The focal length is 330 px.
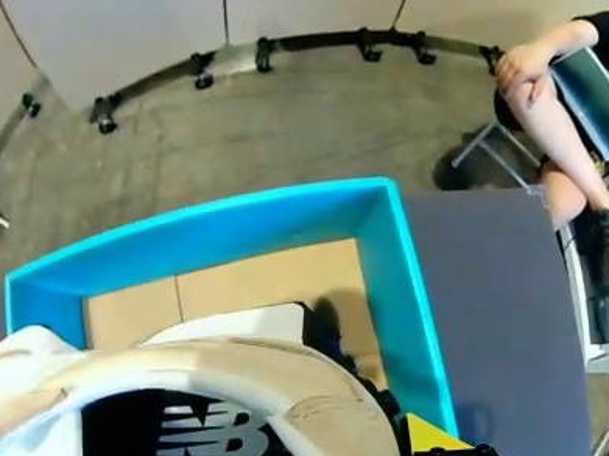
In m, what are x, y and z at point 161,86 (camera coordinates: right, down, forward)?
(-0.744, -0.725, 1.428)

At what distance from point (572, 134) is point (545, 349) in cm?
59.3

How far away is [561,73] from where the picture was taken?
0.678 metres

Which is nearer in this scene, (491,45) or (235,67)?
(235,67)

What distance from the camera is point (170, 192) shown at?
4.026ft

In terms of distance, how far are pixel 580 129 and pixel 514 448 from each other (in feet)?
3.087

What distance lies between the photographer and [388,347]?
1.000 ft

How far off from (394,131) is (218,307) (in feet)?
4.057

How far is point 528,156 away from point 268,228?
5.364ft

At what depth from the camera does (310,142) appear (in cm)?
131.9

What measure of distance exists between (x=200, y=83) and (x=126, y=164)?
478mm

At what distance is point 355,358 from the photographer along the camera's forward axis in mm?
331

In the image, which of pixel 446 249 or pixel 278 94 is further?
pixel 278 94

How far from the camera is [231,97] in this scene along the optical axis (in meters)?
1.399

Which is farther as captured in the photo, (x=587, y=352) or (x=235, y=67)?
(x=235, y=67)

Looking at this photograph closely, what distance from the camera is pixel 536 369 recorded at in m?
0.331

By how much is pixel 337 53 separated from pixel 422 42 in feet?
1.556

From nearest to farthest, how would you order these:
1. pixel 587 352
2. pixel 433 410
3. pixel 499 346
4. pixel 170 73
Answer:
pixel 433 410 < pixel 499 346 < pixel 587 352 < pixel 170 73

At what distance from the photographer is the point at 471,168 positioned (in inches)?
51.94

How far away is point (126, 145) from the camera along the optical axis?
130.8cm

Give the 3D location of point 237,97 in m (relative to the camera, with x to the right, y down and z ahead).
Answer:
(-0.327, -0.597, 1.398)

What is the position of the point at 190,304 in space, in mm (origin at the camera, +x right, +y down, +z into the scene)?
(-130, 78, 346)

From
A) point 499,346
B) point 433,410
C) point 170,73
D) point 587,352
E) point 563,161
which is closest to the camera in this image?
point 433,410
